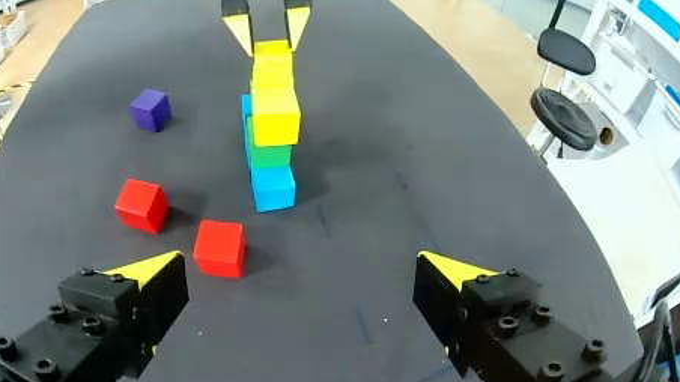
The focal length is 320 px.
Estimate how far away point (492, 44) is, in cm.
246.8
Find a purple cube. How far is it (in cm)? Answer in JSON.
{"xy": [149, 110], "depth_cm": 28.2}
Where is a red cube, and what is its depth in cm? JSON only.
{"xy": [220, 242], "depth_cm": 19.8}
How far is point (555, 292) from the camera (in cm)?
20.6
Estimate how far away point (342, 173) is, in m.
0.289
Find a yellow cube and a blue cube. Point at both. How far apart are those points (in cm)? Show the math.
Yellow cube: at (277, 115), depth ≈ 20.5 cm
Blue cube: at (274, 185), depth ≈ 23.9 cm
Gap across the image ≈ 5.1 cm
Depth gap = 23.9 - 20.5 = 3.4 cm
Distance = √(gap across the image² + depth gap²) = √(5.1² + 3.4²) = 6.1 cm
